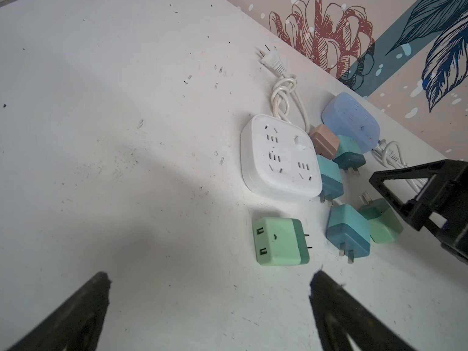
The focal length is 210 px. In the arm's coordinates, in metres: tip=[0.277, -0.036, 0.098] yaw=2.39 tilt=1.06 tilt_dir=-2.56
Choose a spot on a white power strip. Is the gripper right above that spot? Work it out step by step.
White power strip: at (278, 154)
Going straight down, the gripper lands at: (162, 288)
Offset right in the image ≈ 0.113 m
Offset up in the image ≈ 0.126 m
Image right, in the arm's axes = (cos(yaw), sin(yaw)) = (cos(2.39), sin(2.39)) = (-0.731, 0.683)
Image up, in the arm's axes = (-sin(yaw), cos(yaw)) = (-0.683, -0.731)
Move = offset right · image right + offset up · image up = 0.113 · (-0.731, 0.683) + 0.126 · (-0.683, -0.731) = (-0.169, -0.015) m
New position = tip + move = (0.277, -0.036) + (-0.169, -0.015) = (0.108, -0.051) m
Length of the move = √((-0.169)² + (-0.015)²) = 0.170 m
Lined up (within 0.02 m)? 0.170 ≥ 0.02, so no
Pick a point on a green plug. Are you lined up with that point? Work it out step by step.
Green plug: at (386, 228)
Going straight down, the gripper lands at: (162, 288)
Offset right in the image ≈ 0.280 m
Offset up in the image ≈ 0.064 m
Image right, in the arm's axes = (cos(yaw), sin(yaw)) = (cos(2.39), sin(2.39)) = (-0.731, 0.683)
Image up, in the arm's axes = (-sin(yaw), cos(yaw)) = (-0.683, -0.731)
Move = offset right · image right + offset up · image up = 0.280 · (-0.731, 0.683) + 0.064 · (-0.683, -0.731) = (-0.248, 0.144) m
New position = tip + move = (0.277, -0.036) + (-0.248, 0.144) = (0.029, 0.108) m
Length of the move = √((-0.248)² + 0.144²) = 0.287 m
Lined up (within 0.02 m)? 0.287 ≥ 0.02, so no
